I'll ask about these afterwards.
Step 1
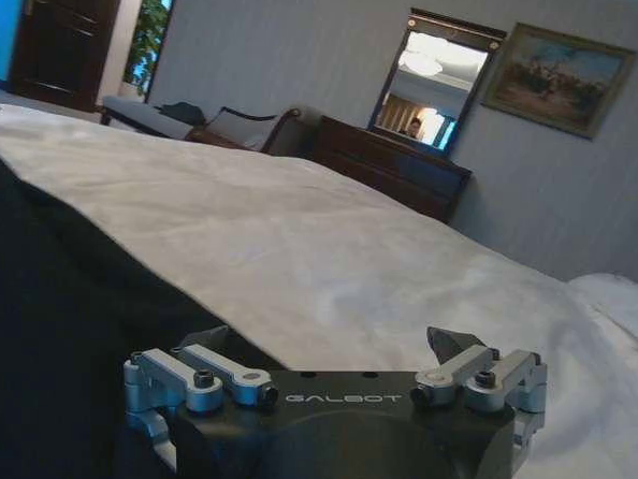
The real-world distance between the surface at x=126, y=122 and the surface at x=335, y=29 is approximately 1.94 meters.
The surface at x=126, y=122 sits 3.50 meters from the camera.
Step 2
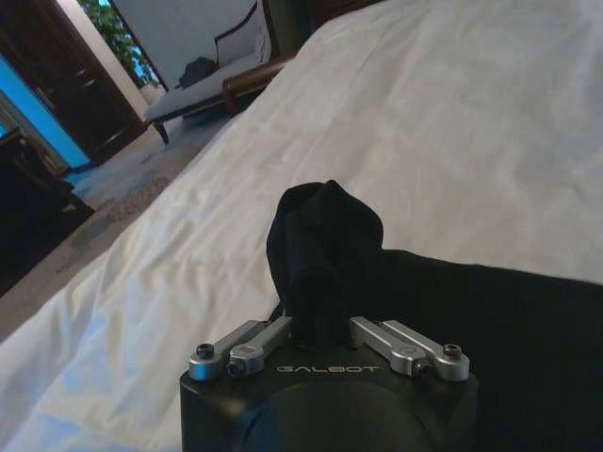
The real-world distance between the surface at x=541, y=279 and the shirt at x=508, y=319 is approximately 0.04 meters.
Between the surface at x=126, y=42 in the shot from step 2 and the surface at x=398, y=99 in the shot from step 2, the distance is 5.31 meters.
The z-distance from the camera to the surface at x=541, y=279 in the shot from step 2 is 0.27 meters.
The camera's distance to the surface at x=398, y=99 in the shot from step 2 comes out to 0.62 meters.
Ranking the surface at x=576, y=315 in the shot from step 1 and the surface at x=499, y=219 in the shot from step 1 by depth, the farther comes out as the surface at x=499, y=219 in the shot from step 1.
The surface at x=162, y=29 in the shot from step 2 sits 3.82 meters from the camera.
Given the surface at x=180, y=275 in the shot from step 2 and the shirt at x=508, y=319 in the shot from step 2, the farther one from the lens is the surface at x=180, y=275 in the shot from step 2.
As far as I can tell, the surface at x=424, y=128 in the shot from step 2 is 0.50 meters from the camera.
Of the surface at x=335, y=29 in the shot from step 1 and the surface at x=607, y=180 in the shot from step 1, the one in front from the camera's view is the surface at x=607, y=180 in the shot from step 1.
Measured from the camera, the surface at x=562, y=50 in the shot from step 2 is 0.50 meters away.
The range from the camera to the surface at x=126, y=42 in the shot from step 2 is 4.79 meters.
